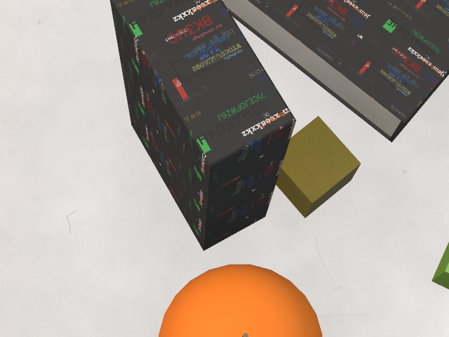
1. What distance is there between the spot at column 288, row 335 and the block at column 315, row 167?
~0.101 m
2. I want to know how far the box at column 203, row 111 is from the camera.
~0.398 m
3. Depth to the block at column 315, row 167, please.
~0.533 m
